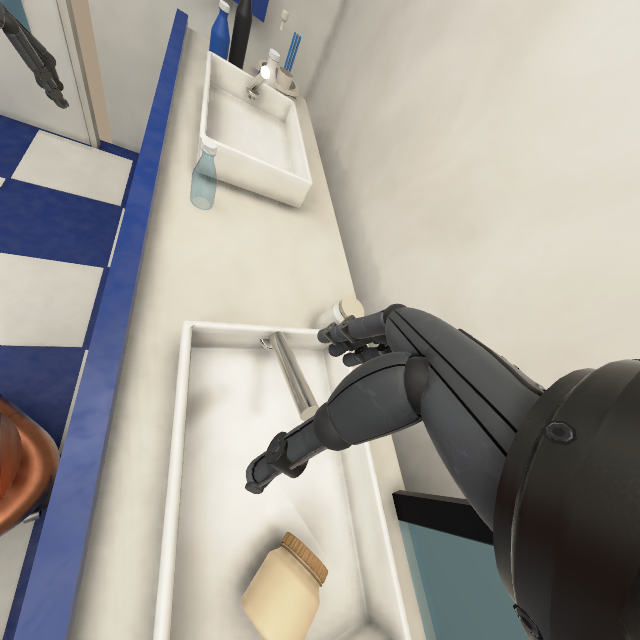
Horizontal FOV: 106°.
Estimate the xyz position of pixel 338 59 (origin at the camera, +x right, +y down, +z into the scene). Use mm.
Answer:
(96, -1351, 1238)

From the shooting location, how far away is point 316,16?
124.8cm

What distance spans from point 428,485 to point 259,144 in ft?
3.90

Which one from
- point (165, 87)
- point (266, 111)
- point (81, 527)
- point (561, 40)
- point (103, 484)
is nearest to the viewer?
point (81, 527)

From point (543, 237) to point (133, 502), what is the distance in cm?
82.6

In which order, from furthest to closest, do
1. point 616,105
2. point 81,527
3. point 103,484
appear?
point 616,105, point 103,484, point 81,527

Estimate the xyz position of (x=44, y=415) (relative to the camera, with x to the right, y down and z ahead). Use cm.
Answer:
(-106.5, 36.9, 92.3)

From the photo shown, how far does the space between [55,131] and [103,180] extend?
38.6cm

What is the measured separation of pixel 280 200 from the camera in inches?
30.67

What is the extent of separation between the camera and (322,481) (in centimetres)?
45.4

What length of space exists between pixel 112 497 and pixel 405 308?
469mm

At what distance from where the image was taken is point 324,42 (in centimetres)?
133.7

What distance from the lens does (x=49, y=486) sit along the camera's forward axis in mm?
720

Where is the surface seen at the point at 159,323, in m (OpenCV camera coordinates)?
(-0.308, 0.007, 0.458)

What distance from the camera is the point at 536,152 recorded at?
485mm

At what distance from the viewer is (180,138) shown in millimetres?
702

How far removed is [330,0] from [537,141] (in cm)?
149.9

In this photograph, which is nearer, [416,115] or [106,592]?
[106,592]

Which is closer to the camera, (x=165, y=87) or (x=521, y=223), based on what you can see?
(x=521, y=223)

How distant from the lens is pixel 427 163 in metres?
0.71

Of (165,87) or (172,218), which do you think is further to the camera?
(165,87)

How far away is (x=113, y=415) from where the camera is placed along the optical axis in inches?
14.53

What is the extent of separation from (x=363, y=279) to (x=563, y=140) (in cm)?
58.1
